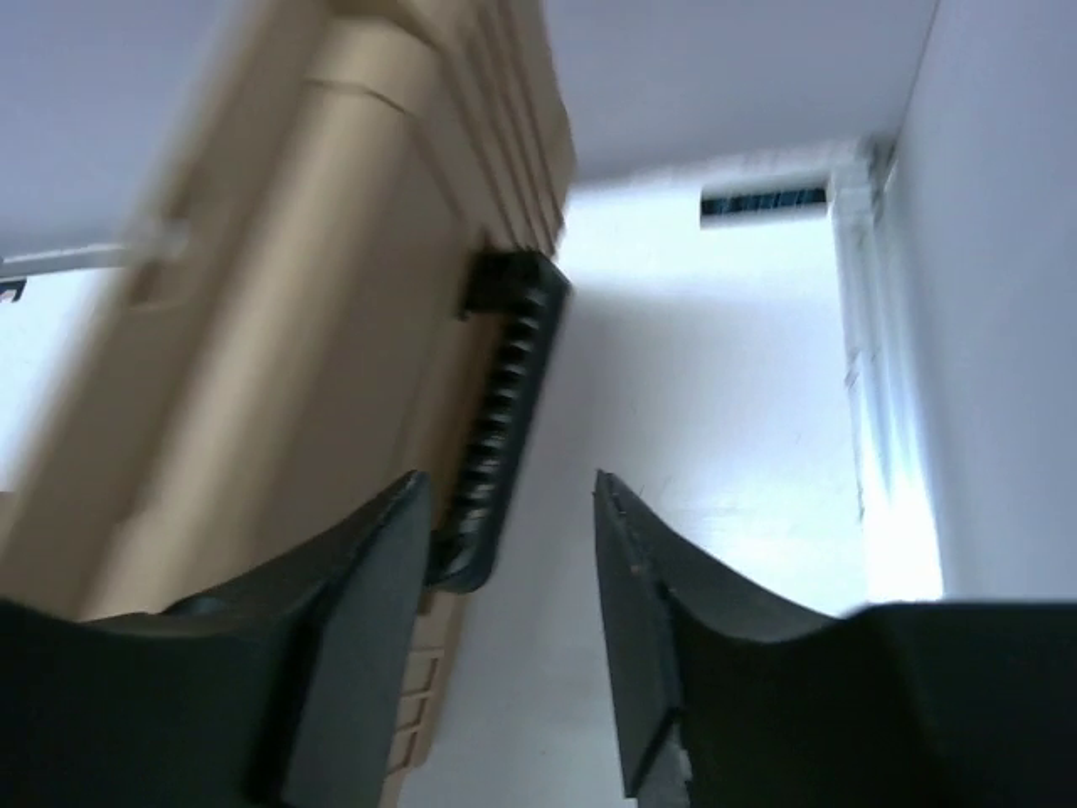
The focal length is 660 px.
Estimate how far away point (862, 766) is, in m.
0.035
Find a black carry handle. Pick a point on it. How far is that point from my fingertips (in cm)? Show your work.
Where the fingertips would meet: pixel (510, 487), depth ≈ 14.9 cm
Black carry handle: pixel (522, 287), depth ≈ 26.8 cm
Ahead = object depth − fingertip depth = 26.8 − 14.9 = 11.9 cm
Right of the fingertips ≈ 0.0 cm
Down from the fingertips ≈ -6.8 cm
Total distance = √(ahead² + right² + down²) = √(11.9² + 0.0² + (-6.8)²) = 13.7 cm
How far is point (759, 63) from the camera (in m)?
0.526
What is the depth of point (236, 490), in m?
0.186
